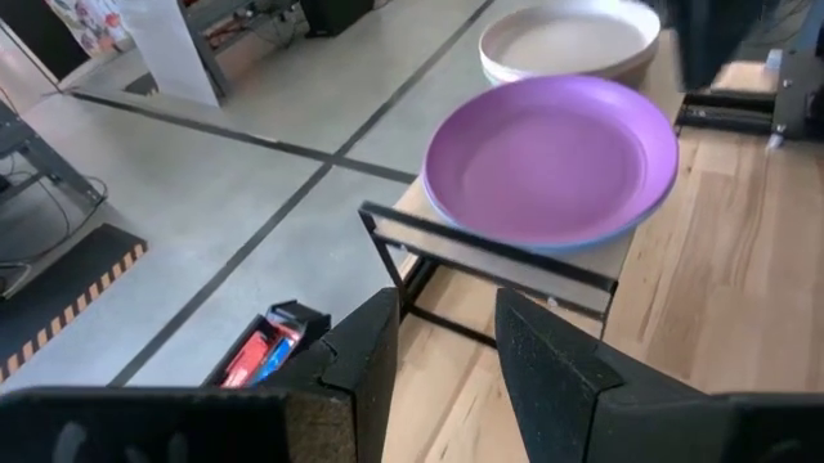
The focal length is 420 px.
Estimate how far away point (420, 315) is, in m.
0.474
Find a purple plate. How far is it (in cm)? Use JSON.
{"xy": [550, 165], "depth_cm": 35.6}
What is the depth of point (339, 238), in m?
1.854
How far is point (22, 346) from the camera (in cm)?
184.1
